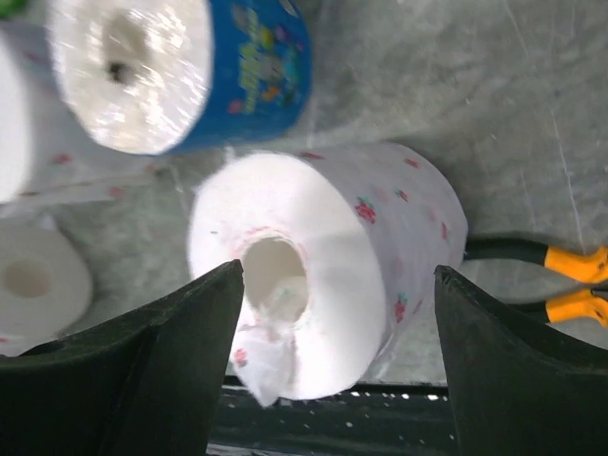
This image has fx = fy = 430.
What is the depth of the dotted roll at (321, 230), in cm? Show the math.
True size ≈ 9.2 cm
Edges: (286, 154), (381, 361)
Apparent size = √((381 − 286)² + (361 − 154)²) = 228 px
Distance from the camera = focal length × true size / apparent size = 430 × 9.2 / 228 = 17.4 cm
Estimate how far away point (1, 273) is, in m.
0.367
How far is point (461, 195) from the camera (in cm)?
26.4
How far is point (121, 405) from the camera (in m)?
0.073
